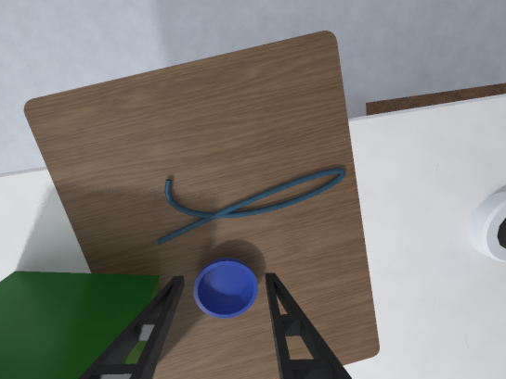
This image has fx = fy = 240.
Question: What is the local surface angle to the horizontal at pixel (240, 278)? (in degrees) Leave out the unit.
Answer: 1

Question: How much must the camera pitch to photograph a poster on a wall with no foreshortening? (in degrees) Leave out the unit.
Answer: 72

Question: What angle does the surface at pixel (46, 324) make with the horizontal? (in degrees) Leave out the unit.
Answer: 90

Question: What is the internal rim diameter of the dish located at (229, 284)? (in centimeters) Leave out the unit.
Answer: 7

